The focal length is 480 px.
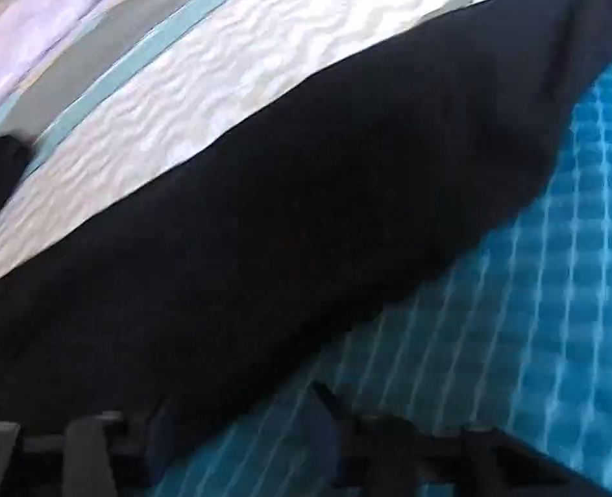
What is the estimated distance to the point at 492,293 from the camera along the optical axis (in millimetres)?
137

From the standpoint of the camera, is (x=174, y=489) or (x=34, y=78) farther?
(x=34, y=78)

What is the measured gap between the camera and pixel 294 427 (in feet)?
0.46

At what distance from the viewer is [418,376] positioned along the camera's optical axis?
13.4 centimetres

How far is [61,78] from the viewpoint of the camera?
0.57 m

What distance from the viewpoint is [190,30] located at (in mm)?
414

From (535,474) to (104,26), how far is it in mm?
719

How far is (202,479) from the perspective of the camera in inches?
5.63

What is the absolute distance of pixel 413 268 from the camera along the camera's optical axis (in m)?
0.15

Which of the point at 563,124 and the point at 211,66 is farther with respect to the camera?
the point at 211,66

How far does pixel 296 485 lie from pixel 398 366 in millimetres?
47

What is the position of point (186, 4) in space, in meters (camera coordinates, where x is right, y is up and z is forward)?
(-0.122, 0.271, 0.472)

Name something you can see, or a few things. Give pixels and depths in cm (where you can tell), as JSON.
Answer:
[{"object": "pants", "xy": [248, 215]}, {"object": "rolled lilac quilt", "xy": [2, 39], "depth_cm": 83.0}]

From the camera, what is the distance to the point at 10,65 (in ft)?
2.71

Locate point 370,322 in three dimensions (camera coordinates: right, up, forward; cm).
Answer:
(2.0, -2.2, 14.5)

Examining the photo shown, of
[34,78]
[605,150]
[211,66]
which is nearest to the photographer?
[605,150]

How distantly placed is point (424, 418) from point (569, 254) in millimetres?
64

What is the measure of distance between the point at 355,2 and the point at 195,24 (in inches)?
8.03
